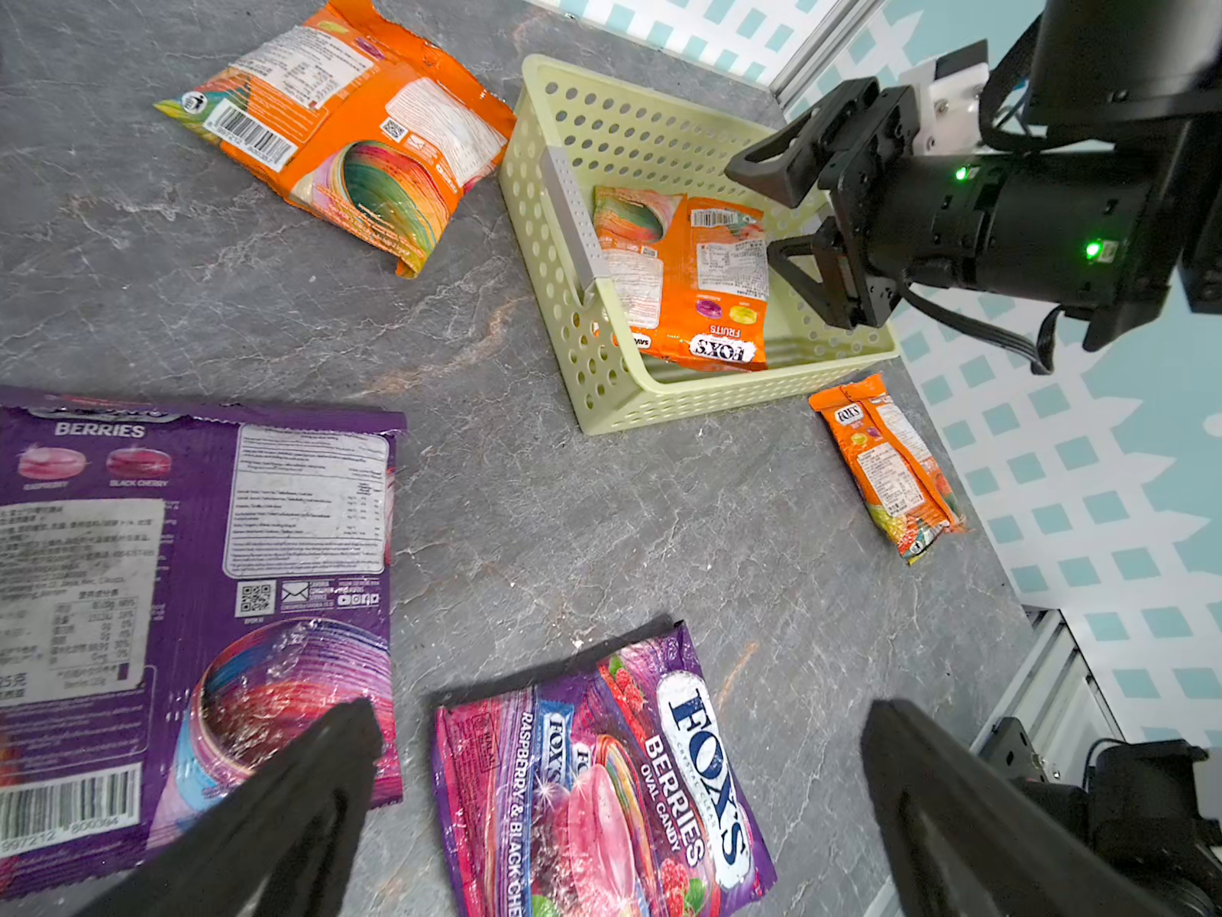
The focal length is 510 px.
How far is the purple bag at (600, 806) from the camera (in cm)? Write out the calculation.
Real size ~ 14.4 cm
Opposite edges: (447, 861), (728, 761)
Apparent size = sqrt((728 - 447)**2 + (861 - 761)**2) = 298 px
Distance from the camera = focal length * real size / apparent size = 510 * 14.4 / 298 = 24.6 cm
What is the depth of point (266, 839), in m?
0.069
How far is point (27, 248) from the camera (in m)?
0.214
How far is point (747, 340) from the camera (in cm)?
37.7
